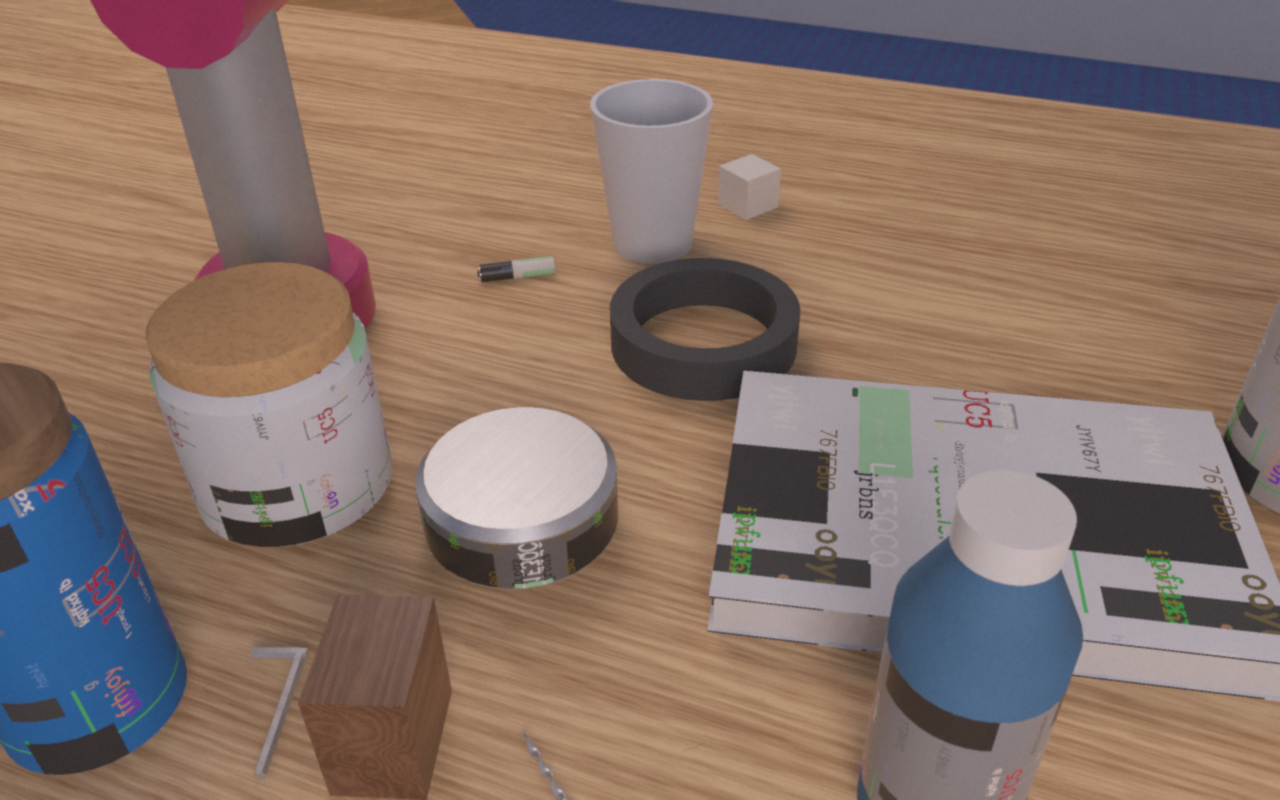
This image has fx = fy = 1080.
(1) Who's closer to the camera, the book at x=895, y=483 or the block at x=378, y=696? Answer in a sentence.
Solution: Checking the book at x=895, y=483 against the block at x=378, y=696, the one with less depth is the block.
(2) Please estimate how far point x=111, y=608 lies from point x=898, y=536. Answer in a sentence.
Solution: Point x=111, y=608 and point x=898, y=536 are 290 millimetres apart.
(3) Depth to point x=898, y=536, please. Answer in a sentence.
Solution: The estimated depth of point x=898, y=536 from the camera is 437 millimetres.
